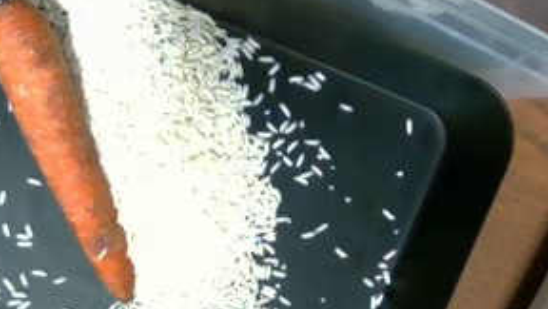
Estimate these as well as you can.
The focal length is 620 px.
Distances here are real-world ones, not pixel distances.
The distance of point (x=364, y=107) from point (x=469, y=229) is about 2.7 inches.
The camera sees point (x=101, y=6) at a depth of 10.3 inches.
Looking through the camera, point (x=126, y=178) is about 10.4 inches away.
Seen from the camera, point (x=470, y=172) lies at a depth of 10.7 inches.
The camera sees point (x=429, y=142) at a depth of 11.3 inches.
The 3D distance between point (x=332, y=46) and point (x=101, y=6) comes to 3.9 inches.
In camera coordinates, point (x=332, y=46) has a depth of 10.6 inches.
